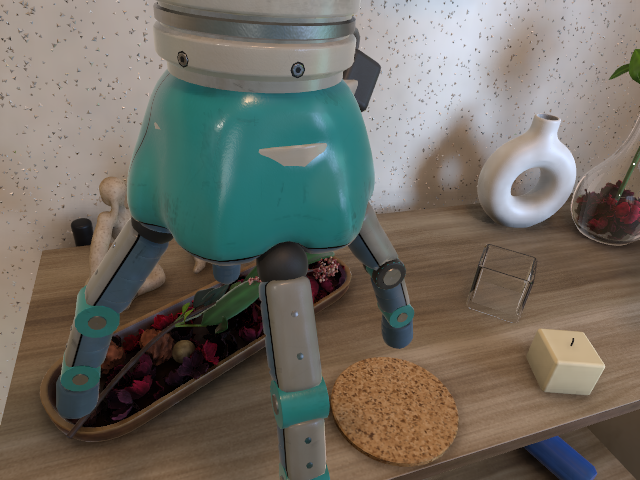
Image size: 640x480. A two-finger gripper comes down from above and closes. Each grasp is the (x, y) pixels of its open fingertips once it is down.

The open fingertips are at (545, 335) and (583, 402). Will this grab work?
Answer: Yes

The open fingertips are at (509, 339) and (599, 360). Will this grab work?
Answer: Yes

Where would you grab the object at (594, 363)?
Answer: [[519, 347], [606, 384]]

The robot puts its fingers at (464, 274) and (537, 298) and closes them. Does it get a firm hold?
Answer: Yes

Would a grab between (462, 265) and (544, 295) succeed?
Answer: Yes

